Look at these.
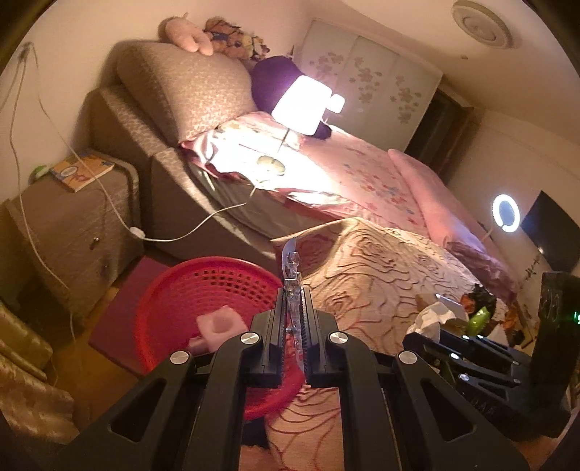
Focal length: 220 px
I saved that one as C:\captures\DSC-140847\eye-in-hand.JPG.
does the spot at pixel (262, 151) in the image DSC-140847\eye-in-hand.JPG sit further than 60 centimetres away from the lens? yep
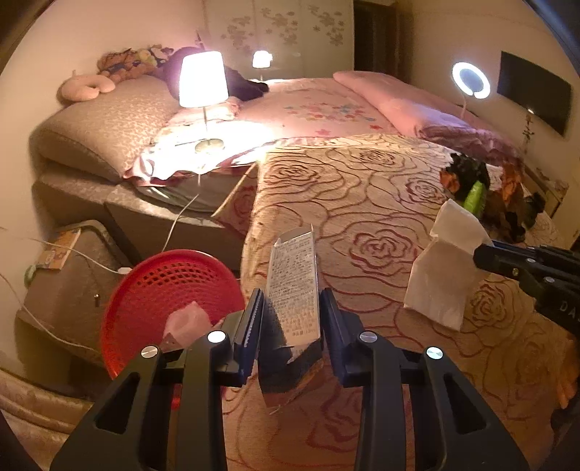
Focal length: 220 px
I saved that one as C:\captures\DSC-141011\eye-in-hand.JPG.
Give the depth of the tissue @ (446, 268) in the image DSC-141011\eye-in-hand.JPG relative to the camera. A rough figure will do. 14 centimetres
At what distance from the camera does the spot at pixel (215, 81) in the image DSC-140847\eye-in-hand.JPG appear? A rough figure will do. 81 centimetres
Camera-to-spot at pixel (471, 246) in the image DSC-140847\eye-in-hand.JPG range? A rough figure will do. 73 centimetres
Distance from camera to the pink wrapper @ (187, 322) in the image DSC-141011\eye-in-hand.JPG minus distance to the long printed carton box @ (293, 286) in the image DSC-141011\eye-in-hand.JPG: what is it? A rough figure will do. 17 centimetres
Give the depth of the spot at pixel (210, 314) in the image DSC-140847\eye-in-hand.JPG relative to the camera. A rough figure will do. 32 centimetres
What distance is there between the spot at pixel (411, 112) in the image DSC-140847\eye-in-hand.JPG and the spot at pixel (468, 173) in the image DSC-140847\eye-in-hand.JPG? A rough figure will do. 132 centimetres
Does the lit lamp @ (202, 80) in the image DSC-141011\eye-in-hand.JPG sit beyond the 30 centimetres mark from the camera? yep
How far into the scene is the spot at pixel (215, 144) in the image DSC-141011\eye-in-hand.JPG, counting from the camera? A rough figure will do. 74 centimetres
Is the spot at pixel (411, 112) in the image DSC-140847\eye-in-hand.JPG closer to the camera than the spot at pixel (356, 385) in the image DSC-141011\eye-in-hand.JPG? nope
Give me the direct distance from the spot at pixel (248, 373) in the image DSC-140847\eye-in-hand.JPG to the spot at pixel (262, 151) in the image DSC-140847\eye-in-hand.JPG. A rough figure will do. 91 centimetres
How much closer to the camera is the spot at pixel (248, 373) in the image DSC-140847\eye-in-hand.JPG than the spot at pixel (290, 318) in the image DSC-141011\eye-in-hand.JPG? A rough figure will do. 4 centimetres
